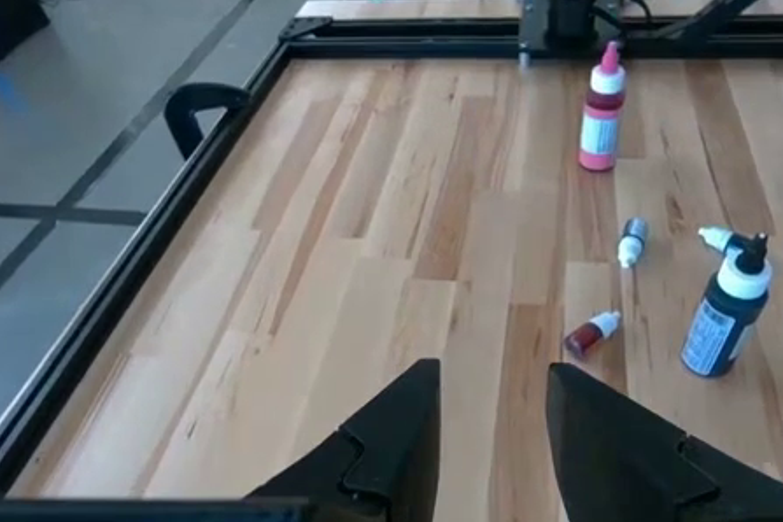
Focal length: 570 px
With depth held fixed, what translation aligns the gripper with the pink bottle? Right: 11.9 cm, then up: 5.6 cm
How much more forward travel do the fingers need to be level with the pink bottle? 41.5 cm
